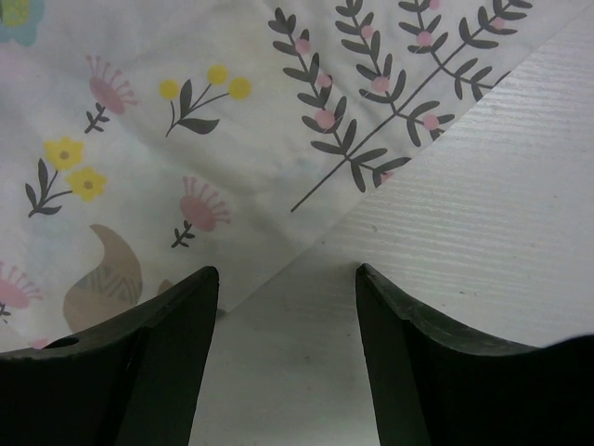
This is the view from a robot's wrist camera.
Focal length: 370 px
Input: So how far away from us is the spot at [81, 167] in this picture?
Output: About 14.7 cm.
Input: Which is nearer to us in this shot, the spot at [71, 128] or the spot at [155, 326]?
Output: Closer: the spot at [155, 326]
Input: Where along the depth axis is the spot at [328, 25], counting from the camera?
Output: The depth is 13.2 cm.
Input: What is the distance between the camera and the spot at [468, 138]?
Output: Estimated at 13.6 cm.
Input: Along the viewing direction, how far away is the spot at [229, 107]?
Output: Its depth is about 13.9 cm.
